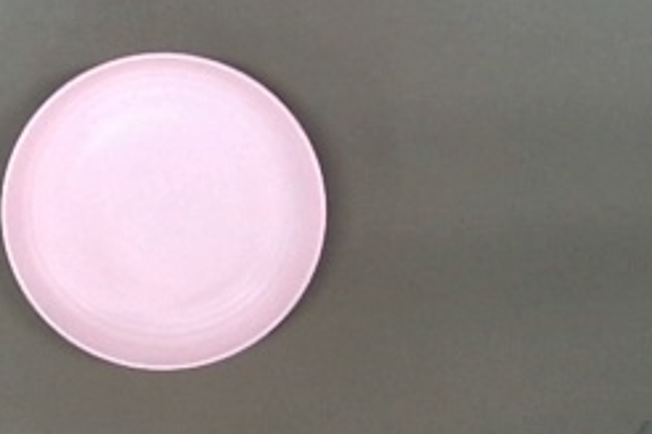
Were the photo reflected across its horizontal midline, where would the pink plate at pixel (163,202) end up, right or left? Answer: left
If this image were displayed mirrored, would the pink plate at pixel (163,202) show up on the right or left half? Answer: right
